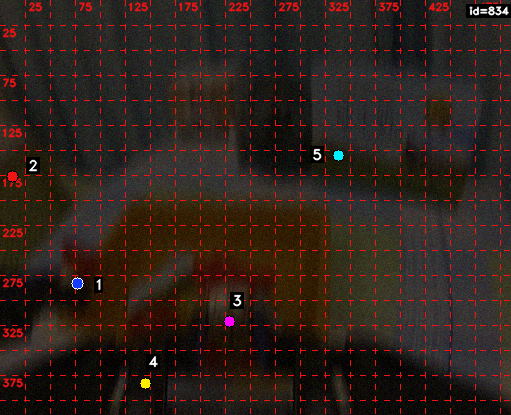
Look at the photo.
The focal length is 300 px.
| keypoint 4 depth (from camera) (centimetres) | 5.9 |
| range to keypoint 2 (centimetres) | 86.0 |
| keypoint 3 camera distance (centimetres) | 12.6 |
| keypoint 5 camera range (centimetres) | 49.8 |
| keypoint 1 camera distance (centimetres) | 15.8 |
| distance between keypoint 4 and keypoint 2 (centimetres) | 118.3 |
